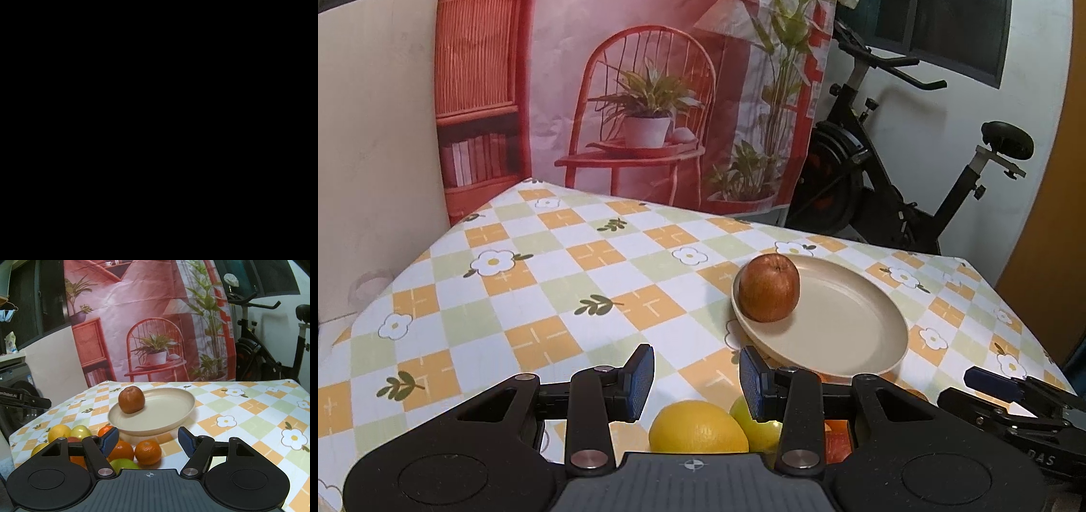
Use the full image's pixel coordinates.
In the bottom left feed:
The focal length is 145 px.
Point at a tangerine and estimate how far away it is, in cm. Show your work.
Location: (148, 452)
Edges: (134, 456), (161, 449)
Apparent size = √((161 − 134)² + (456 − 449)²) = 28 px
Real size ≈ 3.7 cm
Depth = focal length × real size ÷ apparent size = 145 × 3.7 ÷ 28 = 19.2 cm
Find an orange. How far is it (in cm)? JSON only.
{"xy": [121, 451], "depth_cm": 18.1}
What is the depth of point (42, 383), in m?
1.138
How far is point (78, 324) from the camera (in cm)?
80.6
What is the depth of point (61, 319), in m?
1.122
